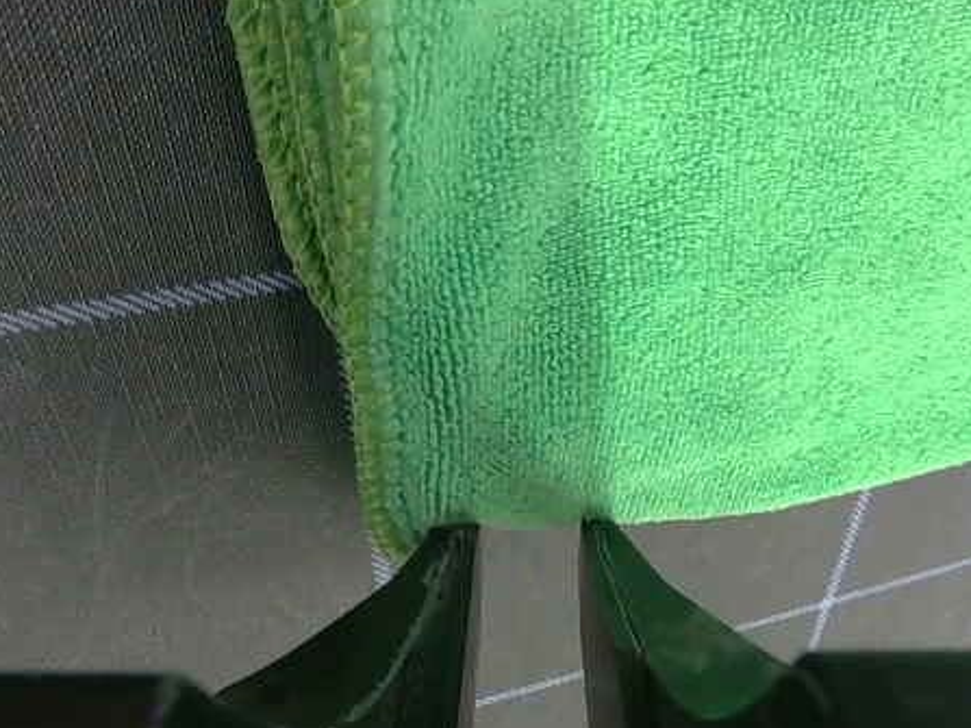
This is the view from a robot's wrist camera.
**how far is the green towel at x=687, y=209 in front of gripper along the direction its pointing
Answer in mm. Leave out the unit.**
13

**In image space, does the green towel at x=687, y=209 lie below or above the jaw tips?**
above

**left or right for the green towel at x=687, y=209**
right

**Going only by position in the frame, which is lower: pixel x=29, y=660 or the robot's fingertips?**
pixel x=29, y=660

